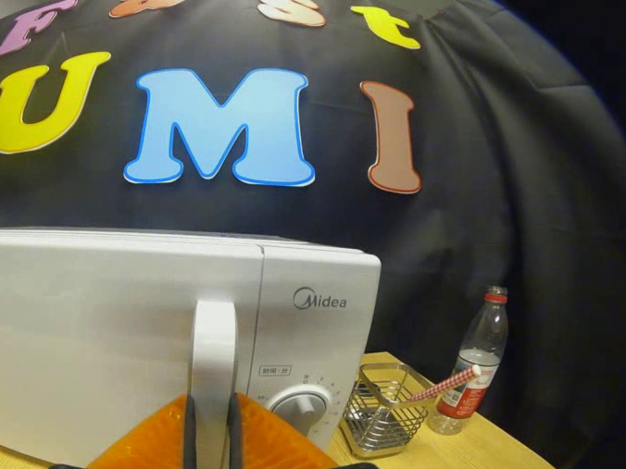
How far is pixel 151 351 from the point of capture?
123mm

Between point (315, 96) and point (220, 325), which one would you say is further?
point (315, 96)

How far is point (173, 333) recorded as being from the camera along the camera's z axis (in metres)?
0.127

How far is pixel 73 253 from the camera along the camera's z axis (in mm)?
112

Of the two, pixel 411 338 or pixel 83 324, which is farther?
pixel 411 338

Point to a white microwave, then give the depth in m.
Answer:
(56, 340), 0.104 m

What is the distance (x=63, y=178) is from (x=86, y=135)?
0.354ft

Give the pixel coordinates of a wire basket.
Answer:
(383,407)

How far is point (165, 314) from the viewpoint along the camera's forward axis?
127mm

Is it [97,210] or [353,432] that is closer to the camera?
[353,432]

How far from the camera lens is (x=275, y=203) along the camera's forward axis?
0.542 meters

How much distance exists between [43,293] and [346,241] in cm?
51.9

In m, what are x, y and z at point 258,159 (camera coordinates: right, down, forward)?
(-0.090, -0.157, 0.533)

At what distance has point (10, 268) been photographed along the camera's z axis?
97 millimetres

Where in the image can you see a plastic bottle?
(479, 356)

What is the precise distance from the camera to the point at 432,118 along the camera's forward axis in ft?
2.240

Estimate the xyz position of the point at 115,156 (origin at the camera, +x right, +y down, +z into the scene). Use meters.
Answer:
(-0.342, -0.181, 0.455)

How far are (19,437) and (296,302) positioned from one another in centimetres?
23.2

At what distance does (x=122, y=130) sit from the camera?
461mm

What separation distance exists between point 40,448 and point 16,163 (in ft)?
2.022
